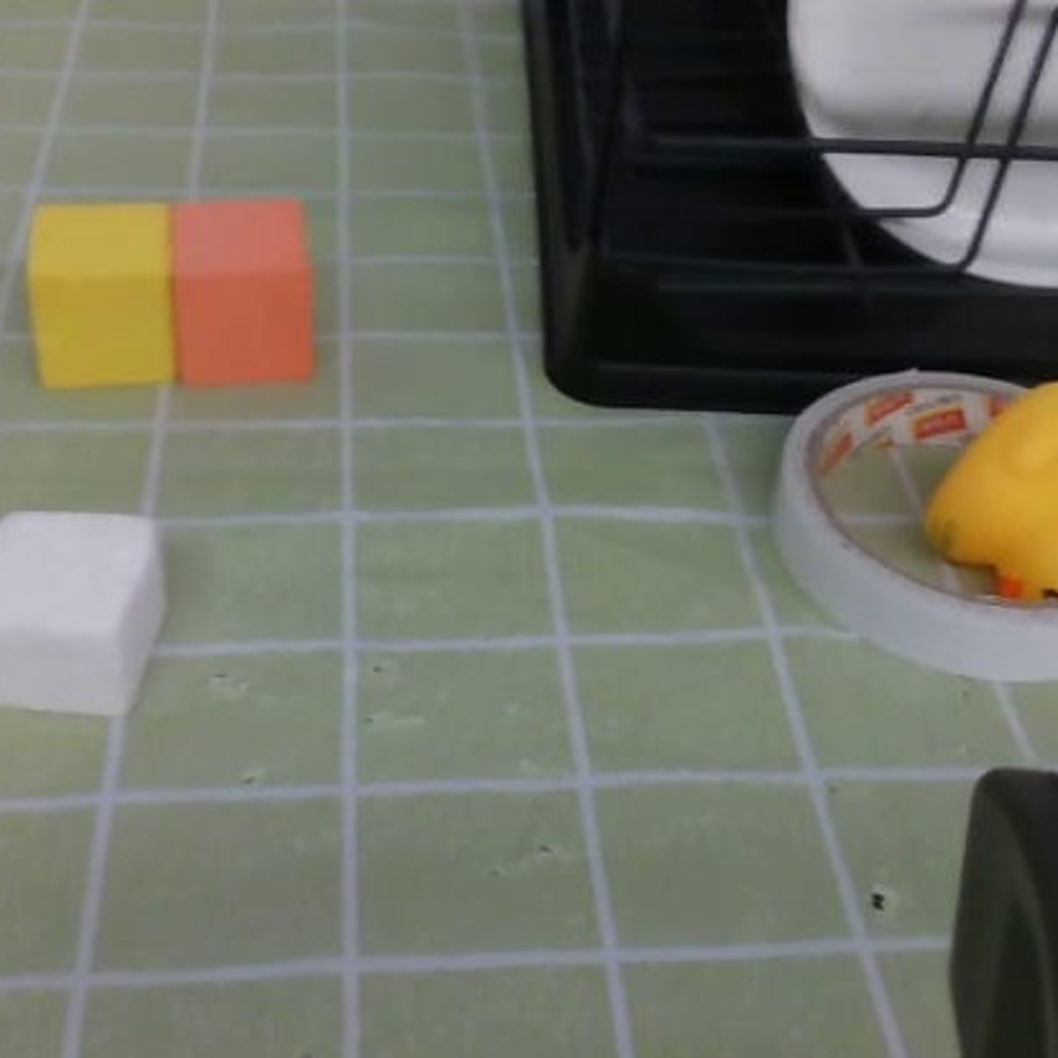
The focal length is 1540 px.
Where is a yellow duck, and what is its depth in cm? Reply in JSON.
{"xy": [1031, 494], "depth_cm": 37.0}
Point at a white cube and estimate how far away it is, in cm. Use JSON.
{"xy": [62, 612], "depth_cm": 33.1}
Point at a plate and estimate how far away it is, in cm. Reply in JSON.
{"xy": [1005, 111], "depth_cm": 44.9}
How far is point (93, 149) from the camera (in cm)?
54.2
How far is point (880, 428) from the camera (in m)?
0.43
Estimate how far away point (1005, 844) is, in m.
0.10
